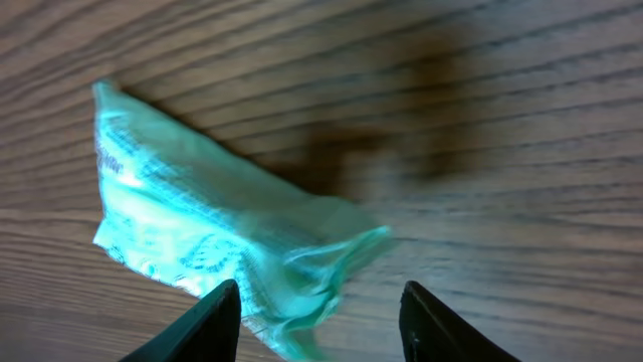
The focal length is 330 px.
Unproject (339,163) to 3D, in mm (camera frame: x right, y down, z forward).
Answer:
(8, -6, 121)

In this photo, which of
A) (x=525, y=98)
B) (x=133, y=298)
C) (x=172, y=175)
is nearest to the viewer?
(x=525, y=98)

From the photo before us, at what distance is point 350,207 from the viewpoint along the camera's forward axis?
0.13 meters

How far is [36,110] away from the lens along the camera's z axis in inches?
5.96

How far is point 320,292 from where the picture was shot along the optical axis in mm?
114

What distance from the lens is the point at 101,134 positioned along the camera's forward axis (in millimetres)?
122

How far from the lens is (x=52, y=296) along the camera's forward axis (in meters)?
0.21

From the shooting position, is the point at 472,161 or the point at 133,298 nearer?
the point at 472,161

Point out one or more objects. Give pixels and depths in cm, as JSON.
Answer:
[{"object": "tabletop", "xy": [502, 120], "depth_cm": 10.1}, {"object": "packet", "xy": [201, 236], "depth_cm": 12.0}]

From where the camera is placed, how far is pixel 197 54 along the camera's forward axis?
0.394ft

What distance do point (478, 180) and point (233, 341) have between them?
0.09 metres

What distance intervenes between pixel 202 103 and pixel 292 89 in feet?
0.12

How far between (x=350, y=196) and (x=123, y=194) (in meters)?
0.09

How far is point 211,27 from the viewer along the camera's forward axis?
115 mm

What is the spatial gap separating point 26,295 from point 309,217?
0.726ft

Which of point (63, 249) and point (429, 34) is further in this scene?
point (63, 249)

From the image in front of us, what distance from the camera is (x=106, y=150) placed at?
0.12 meters

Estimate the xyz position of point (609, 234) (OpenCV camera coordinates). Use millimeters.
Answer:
(95, 18, 105)
